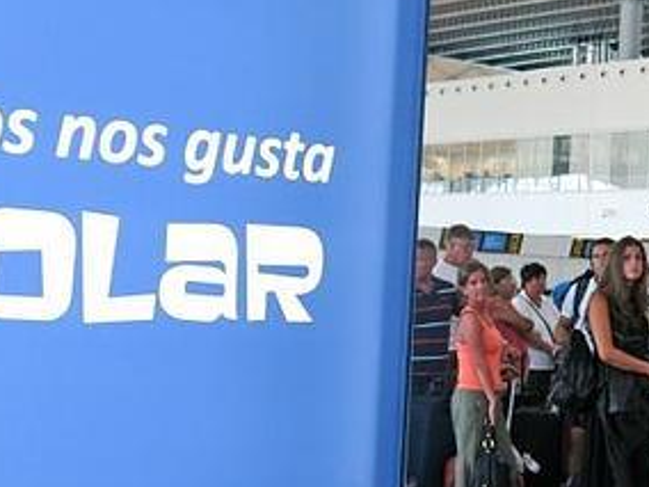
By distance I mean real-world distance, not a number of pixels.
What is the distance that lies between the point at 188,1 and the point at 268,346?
13.4 inches

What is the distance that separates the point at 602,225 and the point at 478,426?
2469cm

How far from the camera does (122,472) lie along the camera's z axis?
1.24 m

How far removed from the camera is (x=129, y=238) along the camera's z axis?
4.02 feet

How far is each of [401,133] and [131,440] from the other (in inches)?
16.8

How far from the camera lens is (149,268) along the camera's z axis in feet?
4.06

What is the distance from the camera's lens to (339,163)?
1347 mm

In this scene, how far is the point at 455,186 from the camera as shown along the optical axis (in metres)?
35.5

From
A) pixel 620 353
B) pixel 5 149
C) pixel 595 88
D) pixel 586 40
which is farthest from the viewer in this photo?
pixel 586 40

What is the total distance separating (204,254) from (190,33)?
209 millimetres

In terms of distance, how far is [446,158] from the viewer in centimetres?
3639

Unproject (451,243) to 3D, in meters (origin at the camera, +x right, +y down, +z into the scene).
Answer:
(0.80, 0.00, 8.24)

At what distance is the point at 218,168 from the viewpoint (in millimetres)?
1270

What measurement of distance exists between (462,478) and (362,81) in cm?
600

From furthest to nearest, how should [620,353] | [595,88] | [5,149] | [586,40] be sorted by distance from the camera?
[586,40] → [595,88] → [620,353] → [5,149]

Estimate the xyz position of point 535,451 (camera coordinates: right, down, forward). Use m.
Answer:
(1.29, 1.27, 7.87)

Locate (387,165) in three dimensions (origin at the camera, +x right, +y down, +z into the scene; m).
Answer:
(0.07, -0.08, 1.39)

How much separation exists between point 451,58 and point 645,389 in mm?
42087

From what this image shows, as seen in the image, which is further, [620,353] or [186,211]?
[620,353]

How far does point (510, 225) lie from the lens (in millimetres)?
33567

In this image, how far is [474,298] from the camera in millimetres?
7081

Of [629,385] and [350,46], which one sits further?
[629,385]
